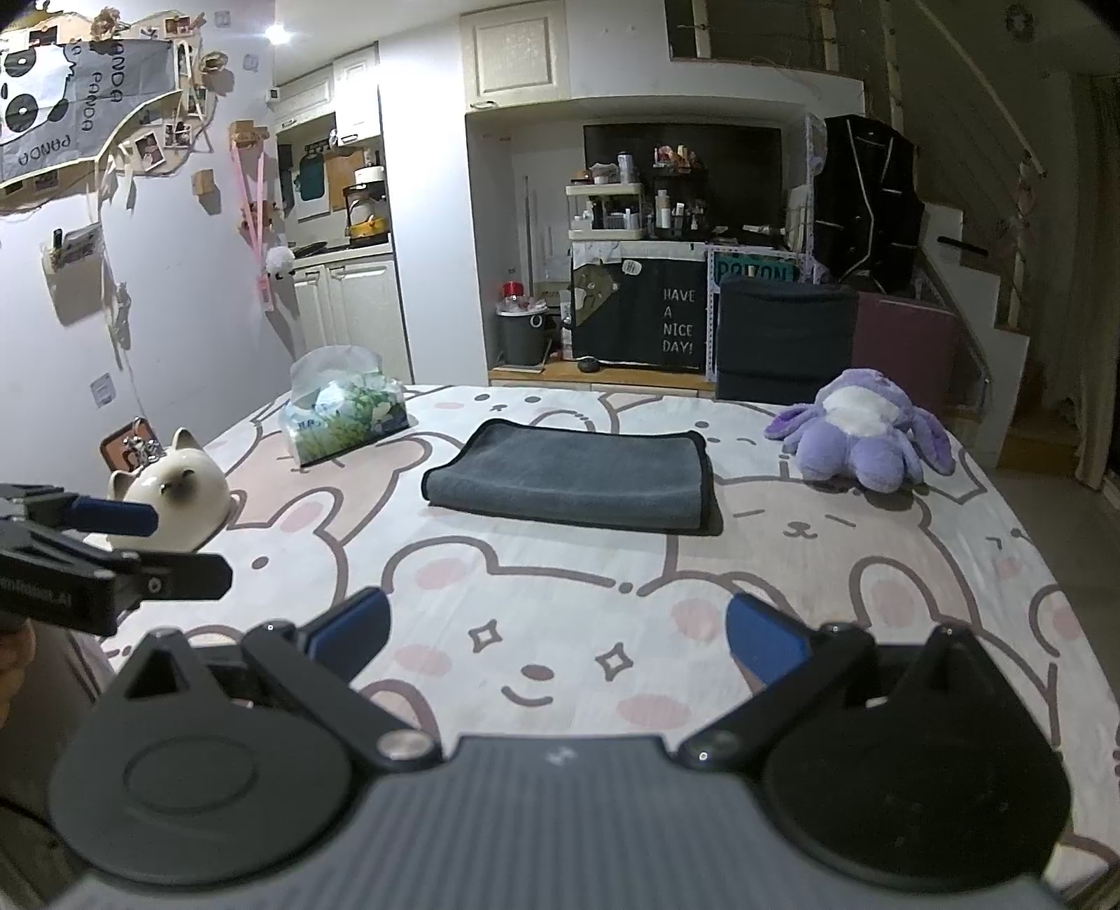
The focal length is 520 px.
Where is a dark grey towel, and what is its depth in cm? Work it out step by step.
Location: (511, 469)
Opposite edges: (441, 466), (712, 484)
Span in pixels = sqrt((712 - 441)^2 + (484 - 466)^2) = 272 px
Physical span ≈ 30.7 cm
Distance from the camera = focal length * physical span / span in pixels = 520 * 30.7 / 272 = 58.7 cm
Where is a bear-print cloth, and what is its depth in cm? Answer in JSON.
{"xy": [523, 627], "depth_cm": 40.3}
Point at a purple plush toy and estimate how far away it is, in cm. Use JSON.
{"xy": [857, 421], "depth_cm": 53.9}
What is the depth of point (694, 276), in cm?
207.6
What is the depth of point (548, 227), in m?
2.504
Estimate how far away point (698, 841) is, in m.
0.041
